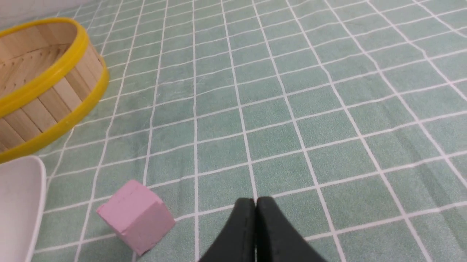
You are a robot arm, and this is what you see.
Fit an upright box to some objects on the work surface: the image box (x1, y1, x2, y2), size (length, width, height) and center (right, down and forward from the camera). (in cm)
1. pink cube: [97, 180, 175, 256], [3.6, 3.6, 3.8], [-7.2, 6.8, 25.5] cm

